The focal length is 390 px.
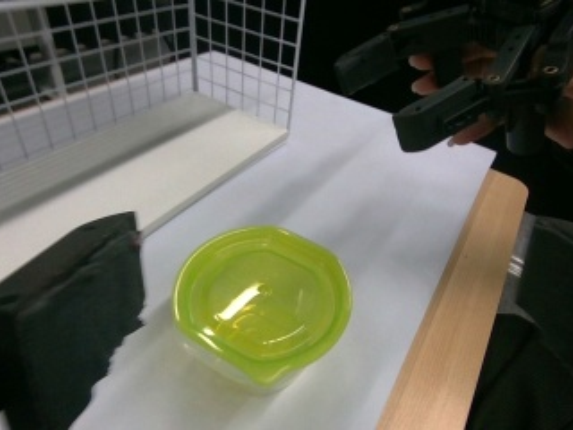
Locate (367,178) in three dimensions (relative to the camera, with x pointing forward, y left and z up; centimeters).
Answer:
(44.6, -9.4, 4.2)

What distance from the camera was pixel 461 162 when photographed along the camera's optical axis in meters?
0.50

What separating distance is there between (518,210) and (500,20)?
31.1cm

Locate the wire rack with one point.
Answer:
[94,99]

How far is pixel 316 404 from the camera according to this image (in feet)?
0.81

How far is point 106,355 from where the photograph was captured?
0.249 ft

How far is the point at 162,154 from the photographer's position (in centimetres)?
40.8

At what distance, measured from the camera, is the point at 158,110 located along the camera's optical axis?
18.85 inches

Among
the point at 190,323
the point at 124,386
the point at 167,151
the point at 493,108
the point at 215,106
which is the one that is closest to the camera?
the point at 493,108

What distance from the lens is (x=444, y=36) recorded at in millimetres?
237

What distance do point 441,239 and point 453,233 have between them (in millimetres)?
19

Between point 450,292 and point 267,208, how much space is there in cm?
18.7

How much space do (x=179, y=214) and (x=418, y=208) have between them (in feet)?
0.80

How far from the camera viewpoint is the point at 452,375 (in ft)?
0.94

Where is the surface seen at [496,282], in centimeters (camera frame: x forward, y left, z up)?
(36.7, -20.1, -6.4)

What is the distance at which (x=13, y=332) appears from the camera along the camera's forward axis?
0.183ft

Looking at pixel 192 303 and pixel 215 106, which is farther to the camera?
pixel 215 106

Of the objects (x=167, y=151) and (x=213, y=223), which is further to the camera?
(x=167, y=151)
